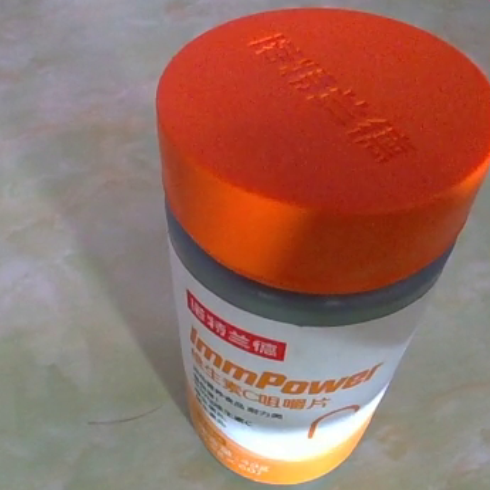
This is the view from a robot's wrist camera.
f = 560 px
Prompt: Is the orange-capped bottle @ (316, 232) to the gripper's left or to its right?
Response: It's right for the orange-capped bottle @ (316, 232).

